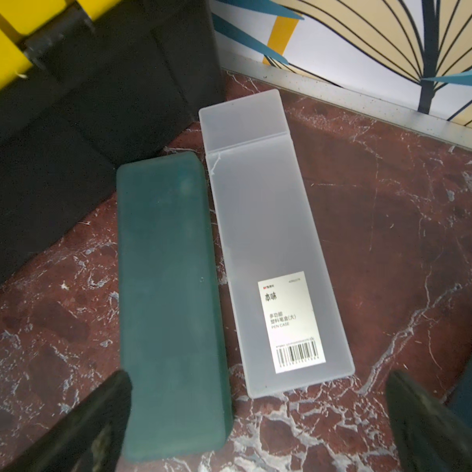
### to reach the green case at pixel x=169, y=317 do the jaws go right?
A) No
B) Yes
A) No

### Guess how far the green case is from the lens.
A) 12.7 inches
B) 42.3 inches
C) 6.9 inches
D) 23.2 inches
C) 6.9 inches

